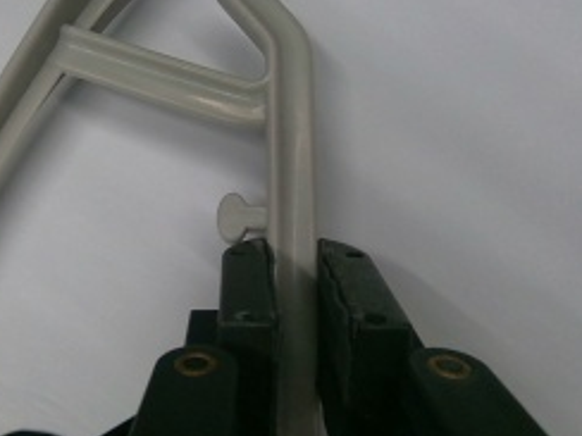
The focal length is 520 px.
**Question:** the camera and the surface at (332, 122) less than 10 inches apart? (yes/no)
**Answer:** yes

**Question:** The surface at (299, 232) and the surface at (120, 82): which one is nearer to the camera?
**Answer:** the surface at (299, 232)

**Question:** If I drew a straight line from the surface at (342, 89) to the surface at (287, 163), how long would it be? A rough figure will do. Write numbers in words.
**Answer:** two inches

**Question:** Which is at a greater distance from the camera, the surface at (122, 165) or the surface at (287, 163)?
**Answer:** the surface at (122, 165)

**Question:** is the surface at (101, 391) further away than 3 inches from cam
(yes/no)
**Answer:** yes

